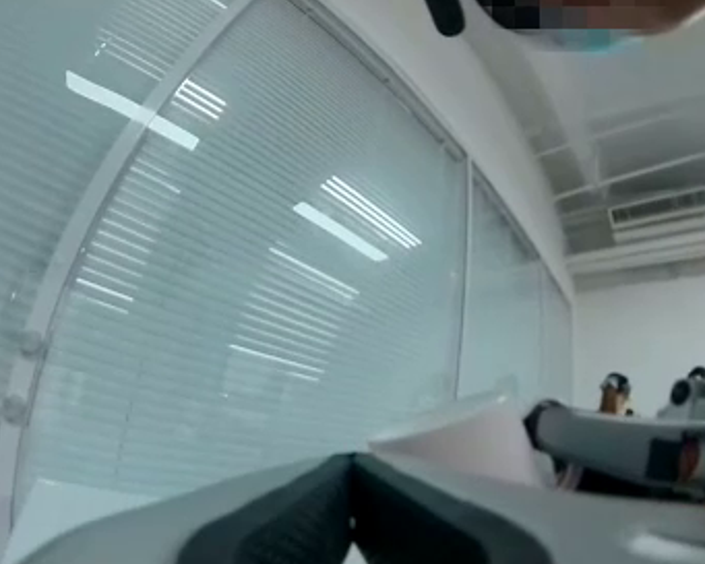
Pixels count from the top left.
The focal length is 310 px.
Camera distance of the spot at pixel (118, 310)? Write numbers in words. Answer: Forty-eight centimetres.
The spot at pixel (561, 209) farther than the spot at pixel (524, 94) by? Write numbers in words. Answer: Seventy-nine centimetres.
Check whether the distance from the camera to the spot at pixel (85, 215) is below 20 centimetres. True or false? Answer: False.
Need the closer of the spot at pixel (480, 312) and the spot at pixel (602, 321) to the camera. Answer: The spot at pixel (480, 312).
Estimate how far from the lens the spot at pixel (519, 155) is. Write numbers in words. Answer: Two hundred thirty-nine centimetres.
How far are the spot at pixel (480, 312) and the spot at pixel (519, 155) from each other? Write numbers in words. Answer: One hundred seventy-four centimetres.
